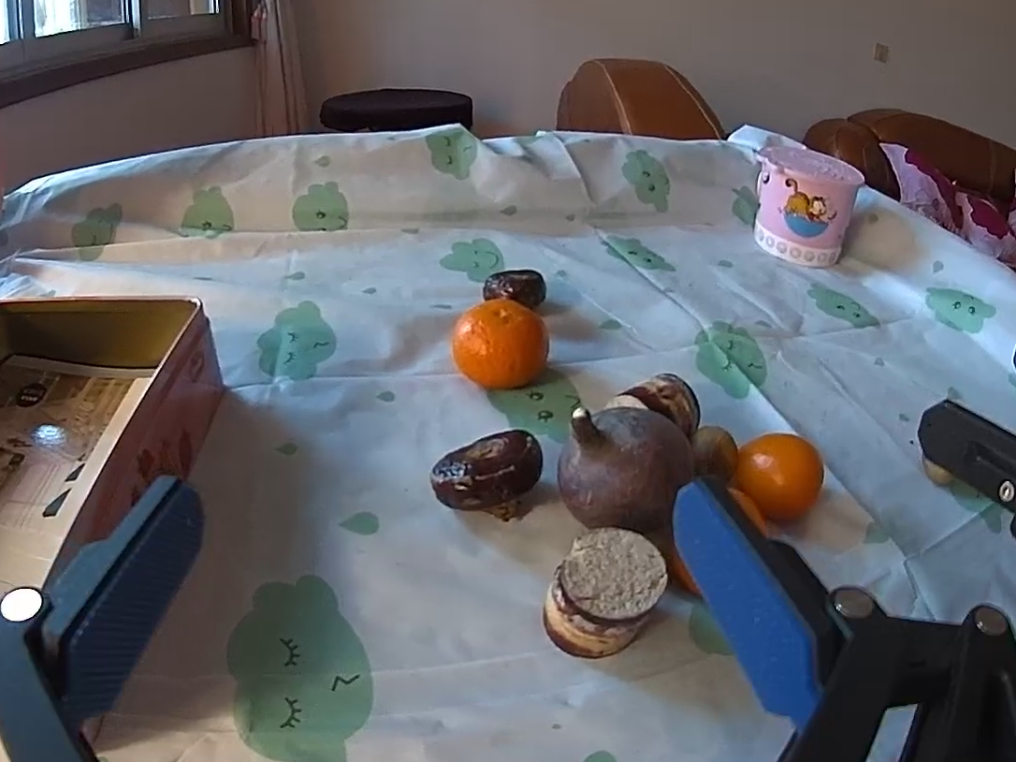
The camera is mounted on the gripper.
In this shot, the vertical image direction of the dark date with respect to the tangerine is down.
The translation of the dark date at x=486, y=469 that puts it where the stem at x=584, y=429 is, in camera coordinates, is 3 cm to the right, 1 cm up and 0 cm back.
